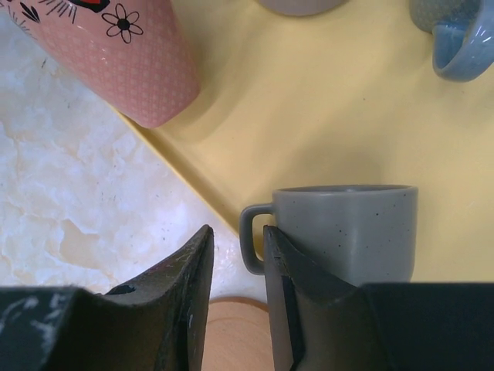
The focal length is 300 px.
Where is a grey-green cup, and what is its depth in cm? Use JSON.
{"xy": [357, 229], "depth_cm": 11.8}
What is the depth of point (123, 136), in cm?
20.7
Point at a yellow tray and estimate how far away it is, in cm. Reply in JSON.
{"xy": [329, 98], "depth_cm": 18.2}
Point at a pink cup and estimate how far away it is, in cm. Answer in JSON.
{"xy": [124, 46], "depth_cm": 13.1}
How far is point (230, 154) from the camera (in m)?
0.192
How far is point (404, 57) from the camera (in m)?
0.175
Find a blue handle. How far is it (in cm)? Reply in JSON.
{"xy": [464, 45], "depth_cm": 11.2}
